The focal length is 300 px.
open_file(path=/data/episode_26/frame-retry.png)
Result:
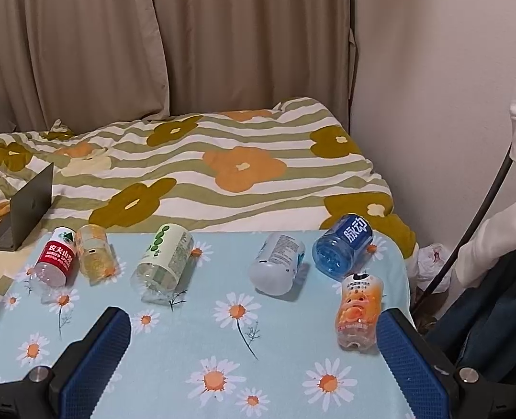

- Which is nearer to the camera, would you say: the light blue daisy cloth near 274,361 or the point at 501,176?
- The light blue daisy cloth near 274,361
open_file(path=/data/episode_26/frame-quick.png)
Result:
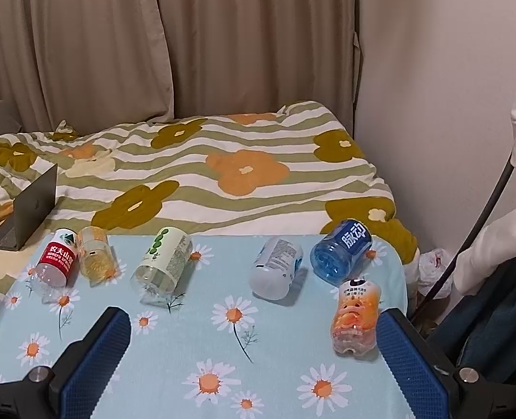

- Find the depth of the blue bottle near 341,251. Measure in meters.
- 0.391 m
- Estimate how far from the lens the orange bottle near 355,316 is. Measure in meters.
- 0.309 m
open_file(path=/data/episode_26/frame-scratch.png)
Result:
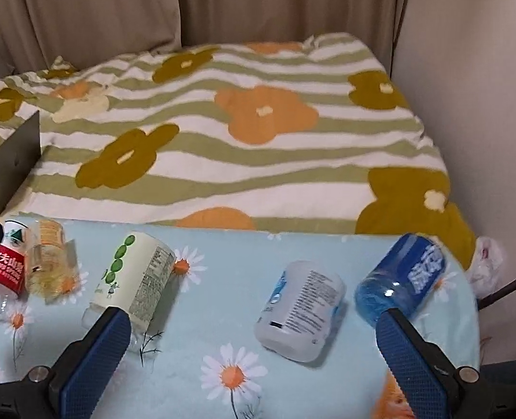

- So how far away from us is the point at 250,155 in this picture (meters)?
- 0.701 m
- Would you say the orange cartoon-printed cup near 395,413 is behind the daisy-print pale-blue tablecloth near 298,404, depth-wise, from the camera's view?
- No
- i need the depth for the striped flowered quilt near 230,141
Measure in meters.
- 0.726 m
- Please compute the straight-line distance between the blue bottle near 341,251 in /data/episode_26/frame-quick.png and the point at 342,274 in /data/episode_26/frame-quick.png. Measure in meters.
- 0.035 m
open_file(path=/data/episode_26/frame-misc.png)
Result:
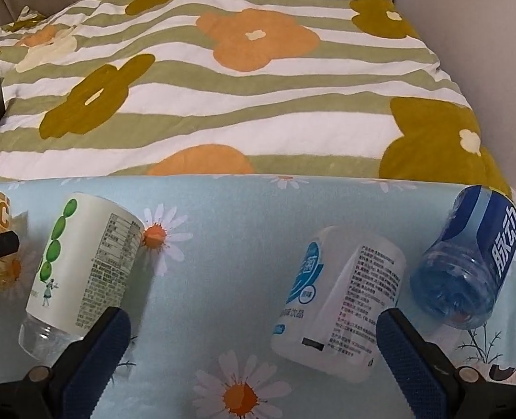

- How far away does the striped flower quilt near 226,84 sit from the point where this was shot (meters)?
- 0.543 m
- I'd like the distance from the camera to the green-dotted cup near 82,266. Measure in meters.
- 0.145 m
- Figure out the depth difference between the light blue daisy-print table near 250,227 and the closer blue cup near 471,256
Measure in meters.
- 0.074 m
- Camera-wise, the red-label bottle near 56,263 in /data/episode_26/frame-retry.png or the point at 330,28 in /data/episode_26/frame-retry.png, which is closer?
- The red-label bottle near 56,263 in /data/episode_26/frame-retry.png
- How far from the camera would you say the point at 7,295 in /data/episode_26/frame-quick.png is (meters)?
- 0.381 m
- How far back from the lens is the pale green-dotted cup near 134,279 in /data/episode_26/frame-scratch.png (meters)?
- 0.244 m
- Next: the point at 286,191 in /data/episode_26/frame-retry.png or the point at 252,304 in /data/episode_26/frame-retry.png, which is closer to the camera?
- The point at 252,304 in /data/episode_26/frame-retry.png
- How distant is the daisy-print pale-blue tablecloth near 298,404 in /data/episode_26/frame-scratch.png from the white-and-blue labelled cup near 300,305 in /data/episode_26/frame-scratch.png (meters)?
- 0.099 m
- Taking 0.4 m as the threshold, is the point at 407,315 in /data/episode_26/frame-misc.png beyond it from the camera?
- No
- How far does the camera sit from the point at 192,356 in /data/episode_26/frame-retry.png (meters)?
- 0.328 m
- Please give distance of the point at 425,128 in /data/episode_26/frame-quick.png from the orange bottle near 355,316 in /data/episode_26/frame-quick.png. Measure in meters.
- 0.812 m
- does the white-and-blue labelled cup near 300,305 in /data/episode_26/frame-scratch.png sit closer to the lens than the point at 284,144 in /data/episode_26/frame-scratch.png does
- Yes
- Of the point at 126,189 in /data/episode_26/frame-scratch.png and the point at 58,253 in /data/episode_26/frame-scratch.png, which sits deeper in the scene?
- The point at 126,189 in /data/episode_26/frame-scratch.png
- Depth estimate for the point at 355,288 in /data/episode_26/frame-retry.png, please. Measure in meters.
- 0.343 m
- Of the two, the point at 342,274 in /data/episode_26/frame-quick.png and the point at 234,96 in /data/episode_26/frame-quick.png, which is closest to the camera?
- The point at 342,274 in /data/episode_26/frame-quick.png
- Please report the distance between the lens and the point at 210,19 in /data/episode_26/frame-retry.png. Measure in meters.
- 1.260 m
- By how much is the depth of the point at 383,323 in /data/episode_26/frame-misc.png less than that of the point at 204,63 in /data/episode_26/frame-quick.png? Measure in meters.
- 1.323 m
